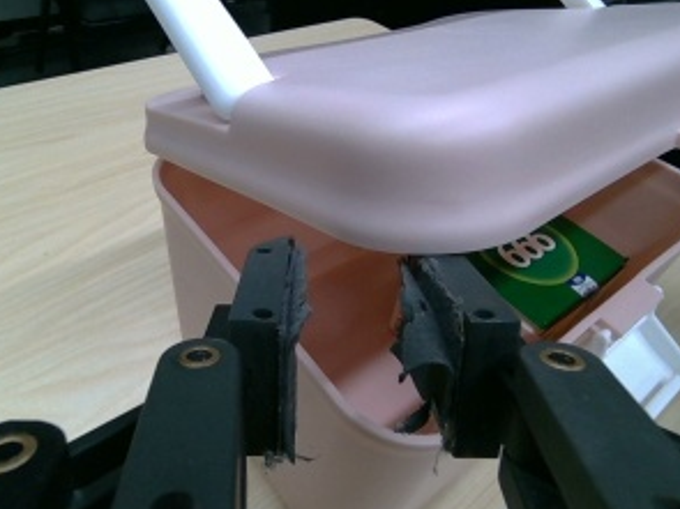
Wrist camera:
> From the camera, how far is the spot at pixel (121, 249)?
0.329 meters
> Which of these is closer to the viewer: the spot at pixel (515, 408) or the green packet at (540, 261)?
The spot at pixel (515, 408)
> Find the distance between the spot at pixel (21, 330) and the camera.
0.274 meters
